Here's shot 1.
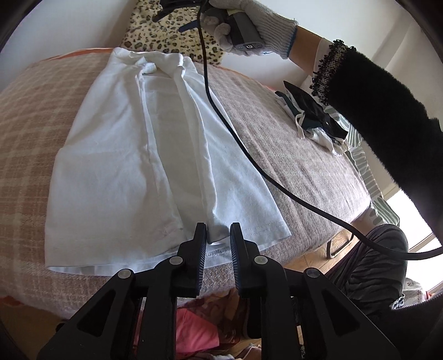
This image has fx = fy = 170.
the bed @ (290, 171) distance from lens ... 25.9 centimetres.
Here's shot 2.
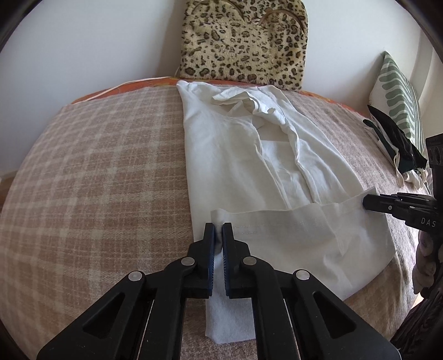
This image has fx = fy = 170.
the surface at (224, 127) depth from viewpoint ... 21.2 centimetres.
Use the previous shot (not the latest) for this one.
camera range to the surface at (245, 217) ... 16.2 centimetres.
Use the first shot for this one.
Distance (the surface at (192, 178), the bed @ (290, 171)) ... 17.1 centimetres.
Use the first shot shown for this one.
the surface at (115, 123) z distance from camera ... 16.2 centimetres.
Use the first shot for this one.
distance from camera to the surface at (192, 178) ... 16.5 centimetres.
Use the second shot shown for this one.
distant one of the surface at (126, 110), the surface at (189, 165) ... The surface at (126, 110).
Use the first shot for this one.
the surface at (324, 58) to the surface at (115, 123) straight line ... 26.1 centimetres.
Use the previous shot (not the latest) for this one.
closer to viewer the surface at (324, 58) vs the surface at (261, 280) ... The surface at (261, 280).
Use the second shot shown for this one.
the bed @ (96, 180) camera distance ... 15.7 centimetres.
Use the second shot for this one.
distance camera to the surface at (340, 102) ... 58.4 centimetres.
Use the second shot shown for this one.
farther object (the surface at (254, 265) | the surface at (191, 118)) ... The surface at (191, 118).
